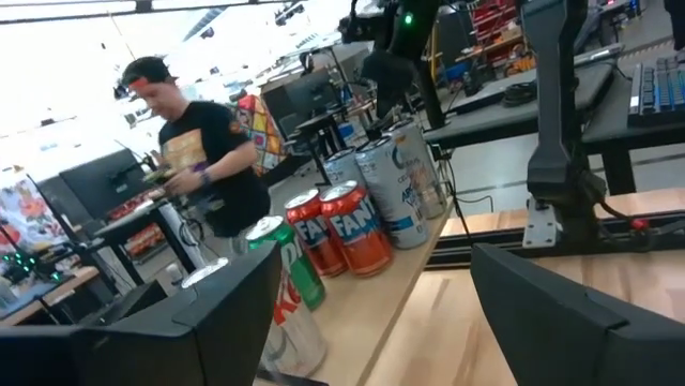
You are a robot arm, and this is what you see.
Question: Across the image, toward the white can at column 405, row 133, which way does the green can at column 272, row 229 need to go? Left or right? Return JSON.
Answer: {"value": "right"}

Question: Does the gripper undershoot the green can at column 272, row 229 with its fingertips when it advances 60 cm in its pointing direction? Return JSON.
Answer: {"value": false}

